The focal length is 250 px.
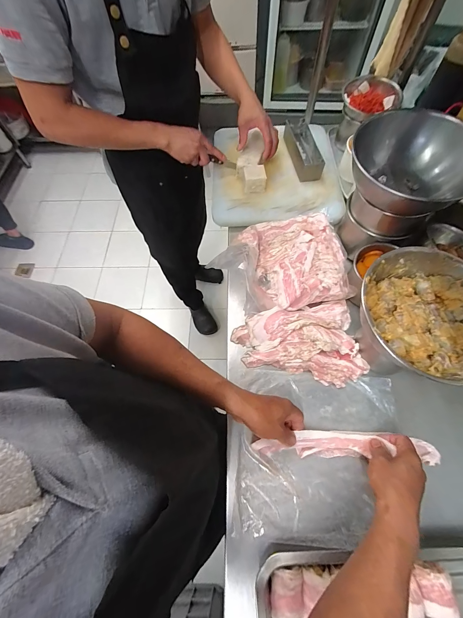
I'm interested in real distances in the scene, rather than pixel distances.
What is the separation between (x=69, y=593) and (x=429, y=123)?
70.7 centimetres

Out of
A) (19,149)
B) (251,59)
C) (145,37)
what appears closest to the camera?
(145,37)

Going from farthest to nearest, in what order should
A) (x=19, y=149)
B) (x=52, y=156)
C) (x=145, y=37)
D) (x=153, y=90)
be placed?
1. (x=52, y=156)
2. (x=19, y=149)
3. (x=153, y=90)
4. (x=145, y=37)

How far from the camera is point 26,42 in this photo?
405 millimetres

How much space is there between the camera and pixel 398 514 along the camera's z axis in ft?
0.993

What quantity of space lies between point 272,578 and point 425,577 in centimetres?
20.1

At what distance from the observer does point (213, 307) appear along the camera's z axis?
4.961 feet

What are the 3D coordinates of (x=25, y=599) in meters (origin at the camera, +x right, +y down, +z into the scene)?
(-0.091, 0.128, 0.112)

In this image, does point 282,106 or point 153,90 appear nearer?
point 153,90

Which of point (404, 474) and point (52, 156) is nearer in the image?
point (404, 474)

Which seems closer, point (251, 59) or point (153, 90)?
point (153, 90)

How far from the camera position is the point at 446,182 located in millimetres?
438

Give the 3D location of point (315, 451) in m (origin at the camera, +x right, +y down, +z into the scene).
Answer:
(0.140, 0.238, 0.427)

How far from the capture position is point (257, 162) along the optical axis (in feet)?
2.203

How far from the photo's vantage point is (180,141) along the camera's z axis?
621mm

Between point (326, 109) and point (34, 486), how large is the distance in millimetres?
2118

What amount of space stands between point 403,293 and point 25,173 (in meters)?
2.798

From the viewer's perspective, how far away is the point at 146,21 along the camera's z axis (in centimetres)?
49.9

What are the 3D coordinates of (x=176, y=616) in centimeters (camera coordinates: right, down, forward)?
(-17.3, 97.3, 80.7)

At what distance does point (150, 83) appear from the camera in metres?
0.537

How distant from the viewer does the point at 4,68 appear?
1560 mm

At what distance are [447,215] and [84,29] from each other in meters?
0.727

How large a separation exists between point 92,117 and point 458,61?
2.757ft
